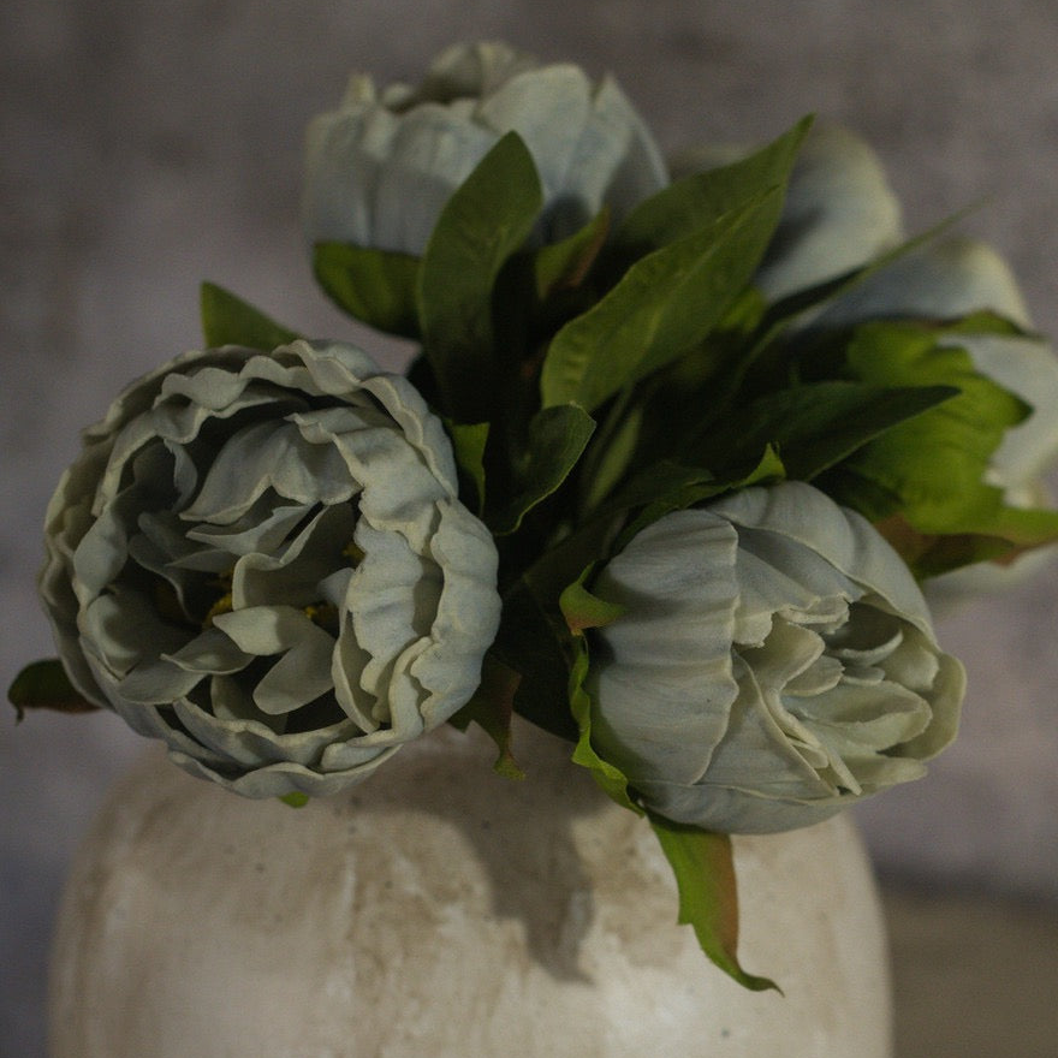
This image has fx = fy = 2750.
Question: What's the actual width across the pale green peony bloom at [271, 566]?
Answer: 8.7 cm

